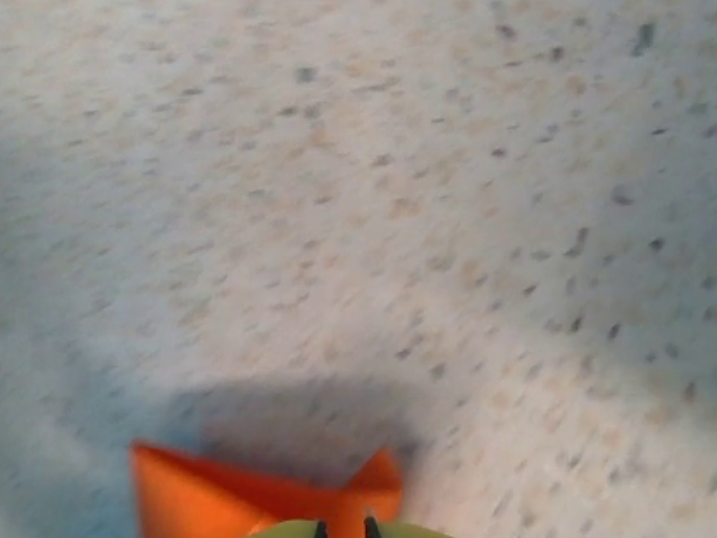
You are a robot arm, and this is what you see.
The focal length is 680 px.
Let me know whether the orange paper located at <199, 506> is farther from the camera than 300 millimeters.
No.
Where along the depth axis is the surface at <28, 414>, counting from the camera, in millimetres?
227 millimeters.
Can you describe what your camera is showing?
A pale speckled surface fills most of the view, with a folded, bright orange object that looks like paper at the bottom edge, just beyond the tips of two yellow-green gripper fingers.
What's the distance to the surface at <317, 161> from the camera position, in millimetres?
153 millimeters.
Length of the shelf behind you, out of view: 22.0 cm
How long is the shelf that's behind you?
The shelf is 22.0 cm long.
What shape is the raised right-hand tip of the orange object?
It is roughly triangular, coming up to a point.
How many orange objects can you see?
Just one.
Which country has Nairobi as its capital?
Nairobi is the capital of Kenya.
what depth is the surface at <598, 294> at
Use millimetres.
118 millimeters.
